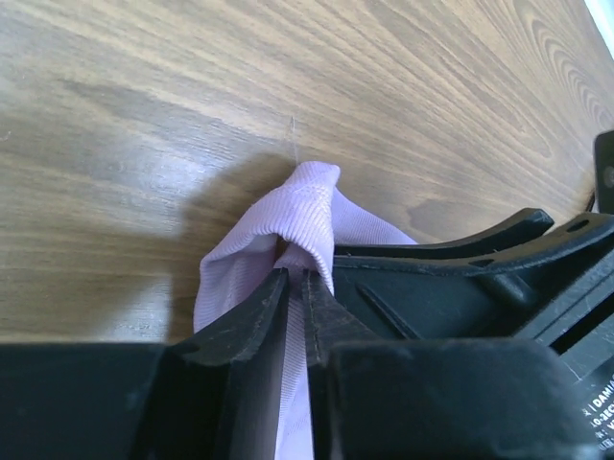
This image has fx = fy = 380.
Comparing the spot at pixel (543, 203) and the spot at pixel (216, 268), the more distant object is the spot at pixel (543, 203).
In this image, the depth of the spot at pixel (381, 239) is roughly 22.0 centimetres.
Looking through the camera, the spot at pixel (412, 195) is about 24.1 centimetres away.
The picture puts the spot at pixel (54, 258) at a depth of 12.8 centimetres.
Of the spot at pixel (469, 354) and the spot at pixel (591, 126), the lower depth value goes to the spot at pixel (469, 354).
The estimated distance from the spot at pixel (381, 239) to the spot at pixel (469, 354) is 18.9 centimetres.
